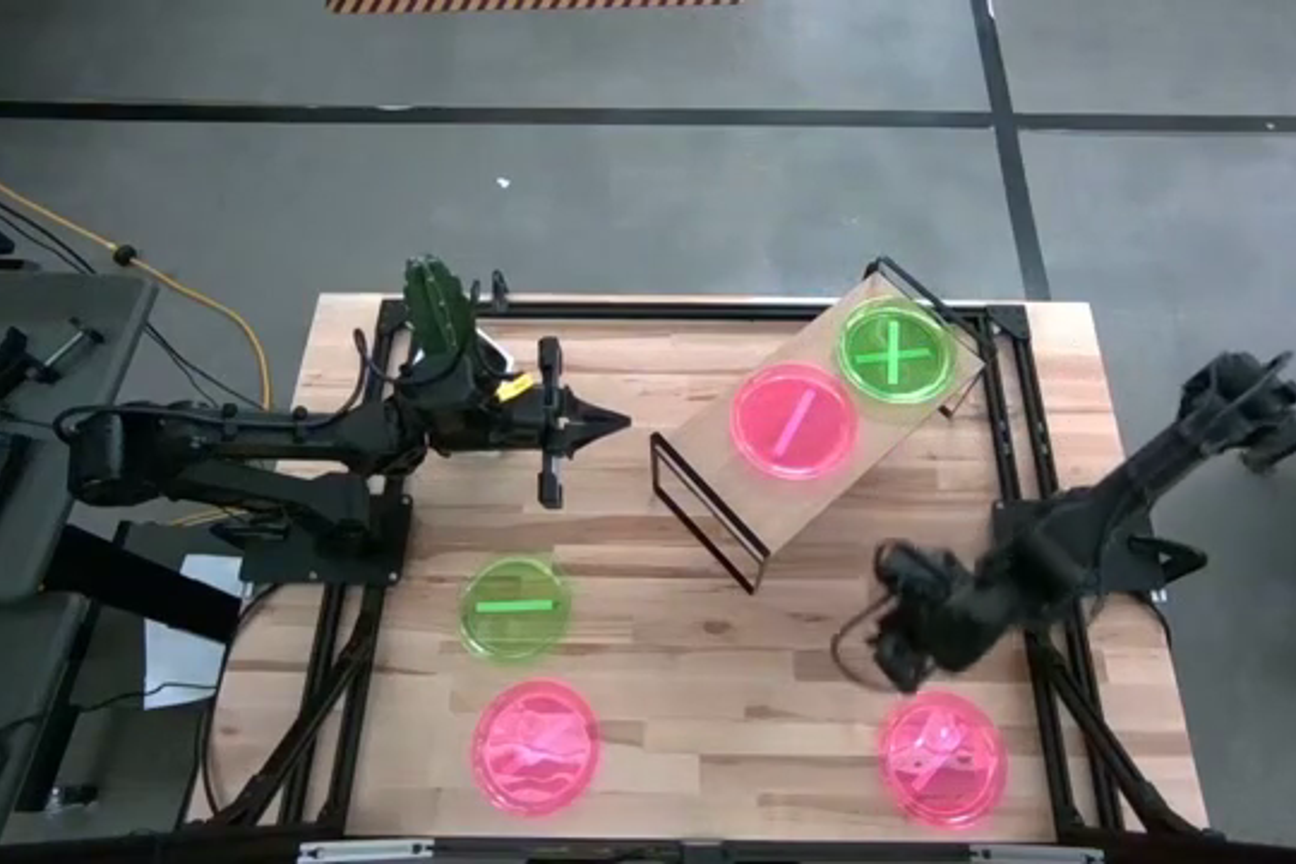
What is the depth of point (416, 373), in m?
0.740
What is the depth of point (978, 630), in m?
0.658
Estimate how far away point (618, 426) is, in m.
0.828
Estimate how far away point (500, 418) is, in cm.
80.2
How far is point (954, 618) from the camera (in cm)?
67.2
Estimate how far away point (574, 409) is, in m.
0.816
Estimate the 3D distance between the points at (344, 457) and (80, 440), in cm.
22.2
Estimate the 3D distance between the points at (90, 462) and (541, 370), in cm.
41.5
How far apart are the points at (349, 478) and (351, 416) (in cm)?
17.4
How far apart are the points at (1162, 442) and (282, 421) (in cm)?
81.7
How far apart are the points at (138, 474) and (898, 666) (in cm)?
72.6
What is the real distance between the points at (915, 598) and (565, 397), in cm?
41.4
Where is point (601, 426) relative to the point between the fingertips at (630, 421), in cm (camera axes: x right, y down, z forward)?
-3.0, 0.5, -1.3
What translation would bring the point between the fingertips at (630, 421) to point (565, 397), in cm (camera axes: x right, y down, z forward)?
-6.7, -2.5, -2.7
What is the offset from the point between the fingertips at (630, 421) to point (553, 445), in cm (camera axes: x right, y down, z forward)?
-7.9, 2.6, -3.0
